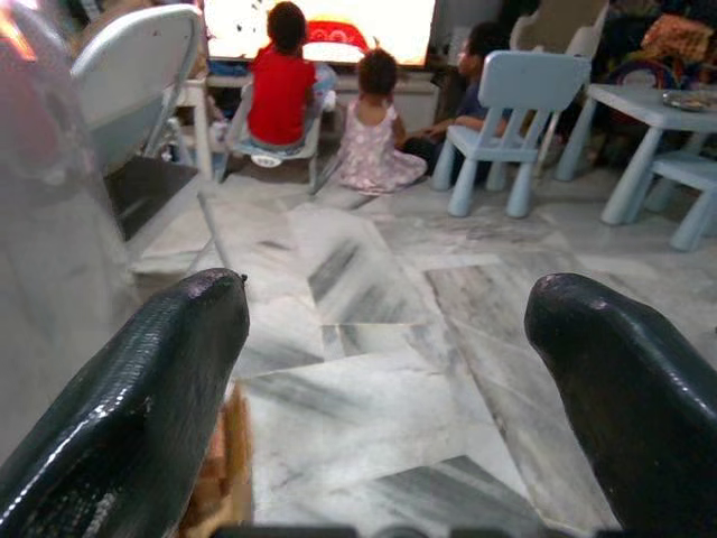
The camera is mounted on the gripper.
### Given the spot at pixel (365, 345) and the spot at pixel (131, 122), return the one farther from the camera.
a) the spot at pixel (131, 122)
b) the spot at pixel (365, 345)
b)

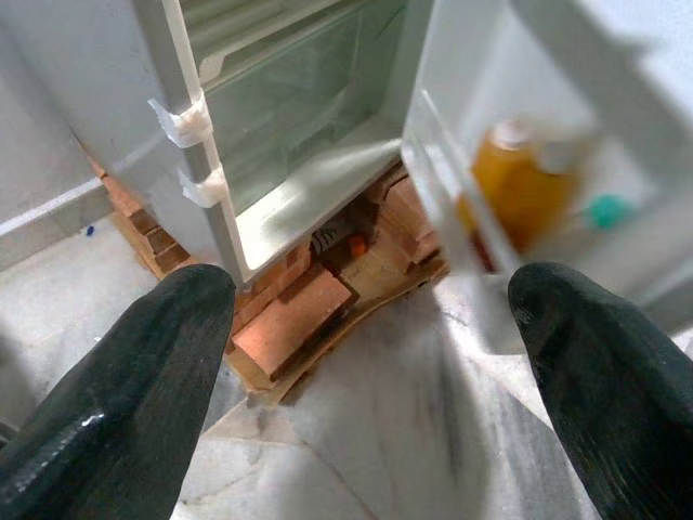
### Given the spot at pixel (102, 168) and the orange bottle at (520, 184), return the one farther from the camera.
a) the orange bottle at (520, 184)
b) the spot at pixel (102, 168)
b)

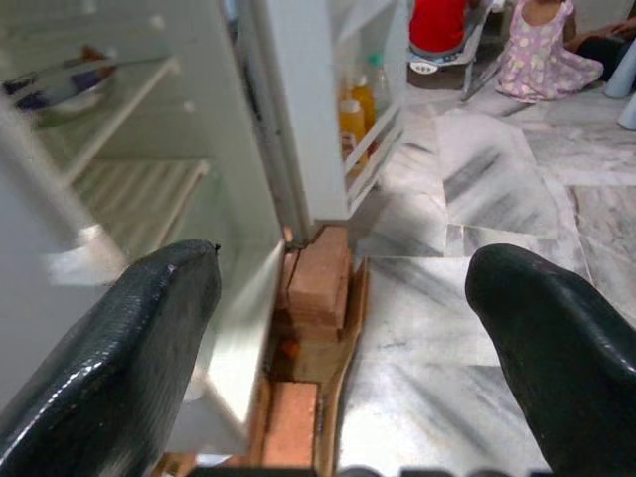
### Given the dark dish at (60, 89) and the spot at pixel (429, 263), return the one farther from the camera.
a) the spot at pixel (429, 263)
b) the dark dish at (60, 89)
a)

